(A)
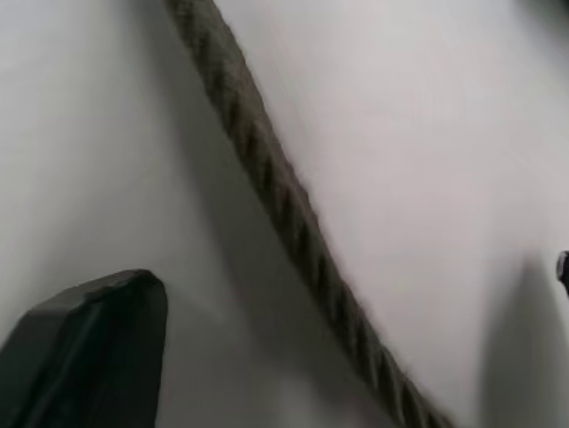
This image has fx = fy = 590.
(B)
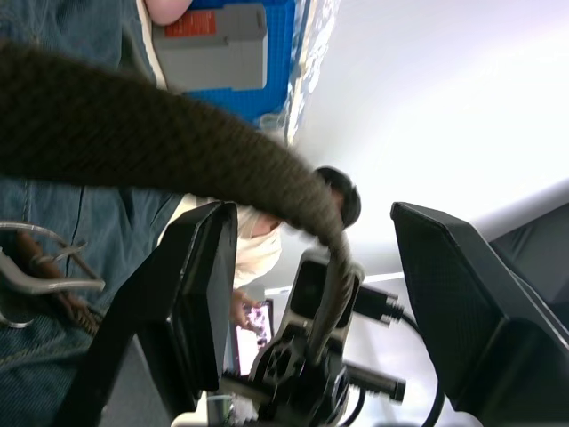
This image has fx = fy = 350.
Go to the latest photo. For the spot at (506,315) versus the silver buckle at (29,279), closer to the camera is the spot at (506,315).
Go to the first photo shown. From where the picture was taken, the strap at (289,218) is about ten centimetres away.
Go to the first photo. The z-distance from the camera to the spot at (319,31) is twelve centimetres.
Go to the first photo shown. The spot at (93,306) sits seven centimetres from the camera.
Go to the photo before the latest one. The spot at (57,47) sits eleven centimetres from the camera.
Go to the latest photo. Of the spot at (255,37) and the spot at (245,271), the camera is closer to the spot at (255,37).
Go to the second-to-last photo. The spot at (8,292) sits nine centimetres from the camera.
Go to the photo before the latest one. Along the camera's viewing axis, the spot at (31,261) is ten centimetres out.
